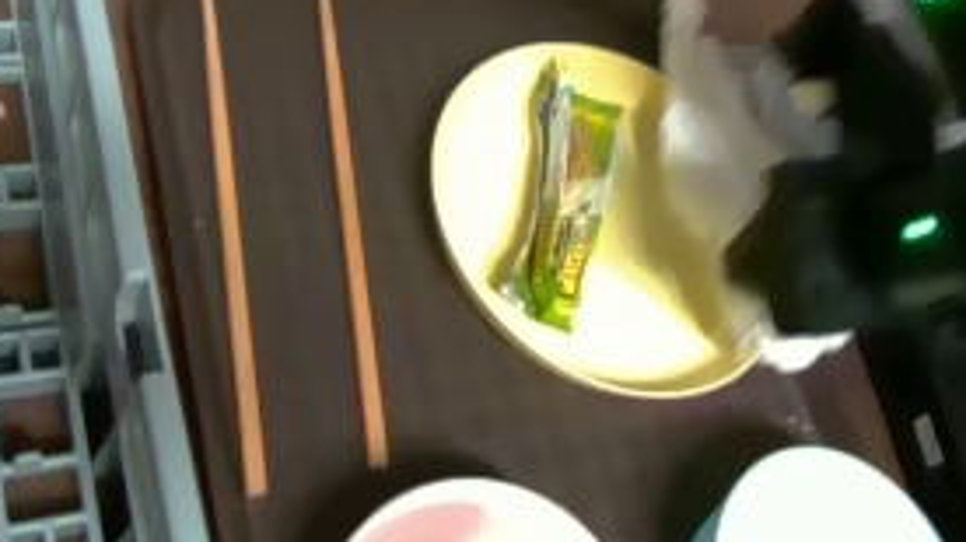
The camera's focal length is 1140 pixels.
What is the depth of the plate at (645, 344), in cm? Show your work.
True size ≈ 17.2 cm
Edges: (517, 51), (631, 393)
Size in the image = √((631 - 517)² + (393 - 51)²) = 360 px
Depth = focal length × true size / size in the image = 1140 × 17.2 / 360 = 54.5 cm
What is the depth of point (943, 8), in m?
0.341
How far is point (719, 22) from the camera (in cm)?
66.0
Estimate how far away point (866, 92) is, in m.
0.425
